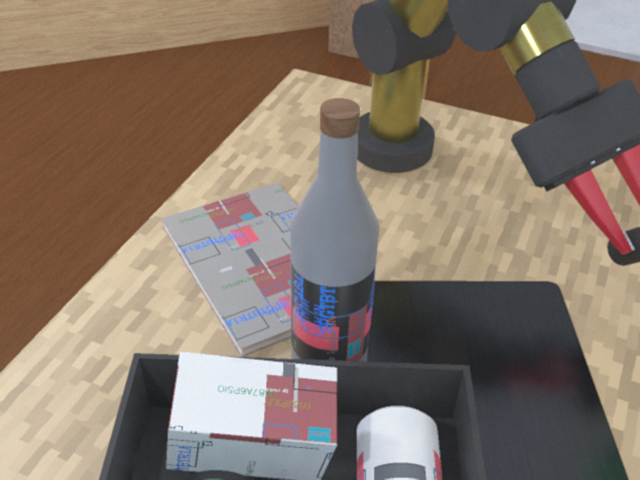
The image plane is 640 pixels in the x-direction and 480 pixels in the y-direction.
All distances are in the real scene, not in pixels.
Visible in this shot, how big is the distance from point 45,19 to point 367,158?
230.9 cm

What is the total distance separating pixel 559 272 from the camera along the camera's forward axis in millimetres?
872

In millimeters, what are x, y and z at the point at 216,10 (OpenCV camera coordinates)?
(-427, -947, 3096)

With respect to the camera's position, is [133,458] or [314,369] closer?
[314,369]

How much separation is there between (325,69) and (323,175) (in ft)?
8.24

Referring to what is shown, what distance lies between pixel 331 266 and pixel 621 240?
30.8 cm

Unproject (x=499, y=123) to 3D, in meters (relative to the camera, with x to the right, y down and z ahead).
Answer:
(0.265, -0.172, 1.109)

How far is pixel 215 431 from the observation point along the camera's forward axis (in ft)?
1.82

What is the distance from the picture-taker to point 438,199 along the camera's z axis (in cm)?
97.0

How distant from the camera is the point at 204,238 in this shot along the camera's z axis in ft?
2.90

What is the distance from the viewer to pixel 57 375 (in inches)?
29.35

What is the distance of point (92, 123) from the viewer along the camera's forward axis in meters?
2.69

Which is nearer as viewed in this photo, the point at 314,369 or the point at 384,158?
the point at 314,369

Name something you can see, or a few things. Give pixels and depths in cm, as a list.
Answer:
- bottle (333, 248): 60.8 cm
- box (252, 417): 56.6 cm

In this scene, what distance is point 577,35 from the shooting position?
89.60 inches

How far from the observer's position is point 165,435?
0.69 m

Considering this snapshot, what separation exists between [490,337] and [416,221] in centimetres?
19.9

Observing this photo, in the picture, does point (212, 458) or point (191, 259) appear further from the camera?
point (191, 259)
